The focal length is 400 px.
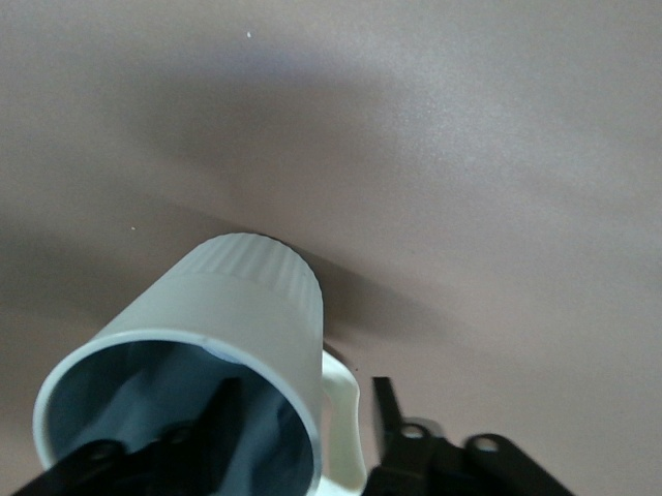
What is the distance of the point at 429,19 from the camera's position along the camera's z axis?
15.6cm

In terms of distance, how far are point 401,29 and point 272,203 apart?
0.09m

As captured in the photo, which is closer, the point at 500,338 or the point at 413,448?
the point at 413,448

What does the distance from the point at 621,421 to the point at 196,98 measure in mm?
277

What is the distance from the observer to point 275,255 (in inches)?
6.85

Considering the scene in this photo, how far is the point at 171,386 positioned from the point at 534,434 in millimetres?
198

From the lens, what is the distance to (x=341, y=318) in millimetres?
203

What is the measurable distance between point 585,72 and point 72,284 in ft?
0.83

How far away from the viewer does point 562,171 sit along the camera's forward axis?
176 mm

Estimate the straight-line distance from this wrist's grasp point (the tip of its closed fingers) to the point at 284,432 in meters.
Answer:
0.02

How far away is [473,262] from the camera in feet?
0.63

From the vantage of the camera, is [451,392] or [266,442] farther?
[451,392]

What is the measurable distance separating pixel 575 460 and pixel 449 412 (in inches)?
3.36

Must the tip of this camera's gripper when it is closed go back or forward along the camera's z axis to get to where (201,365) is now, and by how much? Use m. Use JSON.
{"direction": "forward", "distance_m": 0.023}

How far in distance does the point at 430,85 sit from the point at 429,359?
0.13m

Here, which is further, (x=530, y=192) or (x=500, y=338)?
(x=500, y=338)

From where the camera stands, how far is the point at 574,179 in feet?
0.58

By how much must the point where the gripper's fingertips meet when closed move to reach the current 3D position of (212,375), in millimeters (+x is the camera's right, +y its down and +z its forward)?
(-46, -1, 23)

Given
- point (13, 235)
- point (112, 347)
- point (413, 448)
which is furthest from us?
point (13, 235)

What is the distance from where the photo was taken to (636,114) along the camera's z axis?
167 mm

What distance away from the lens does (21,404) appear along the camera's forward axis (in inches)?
8.78

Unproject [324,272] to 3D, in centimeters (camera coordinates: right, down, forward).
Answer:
(-0.5, 1.1, 19.4)

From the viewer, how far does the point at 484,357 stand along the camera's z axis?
209mm

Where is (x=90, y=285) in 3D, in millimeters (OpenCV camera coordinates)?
(-121, 18, 198)

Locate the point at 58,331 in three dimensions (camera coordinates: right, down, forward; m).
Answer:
(-0.143, 0.043, 0.207)

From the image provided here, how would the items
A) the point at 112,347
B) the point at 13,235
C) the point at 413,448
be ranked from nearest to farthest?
the point at 413,448
the point at 112,347
the point at 13,235

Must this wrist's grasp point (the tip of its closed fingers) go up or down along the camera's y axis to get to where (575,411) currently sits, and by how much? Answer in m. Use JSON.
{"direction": "down", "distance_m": 0.031}
